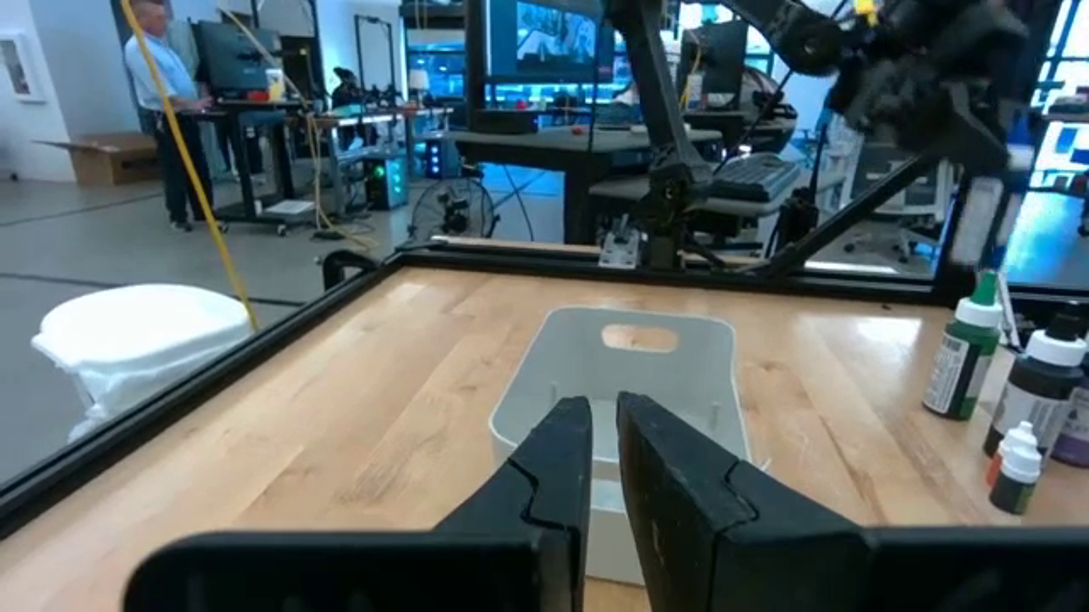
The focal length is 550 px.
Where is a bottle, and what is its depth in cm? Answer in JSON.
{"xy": [970, 340], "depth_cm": 41.7}
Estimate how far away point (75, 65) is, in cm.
496.4
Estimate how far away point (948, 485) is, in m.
0.365
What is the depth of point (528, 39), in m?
1.261
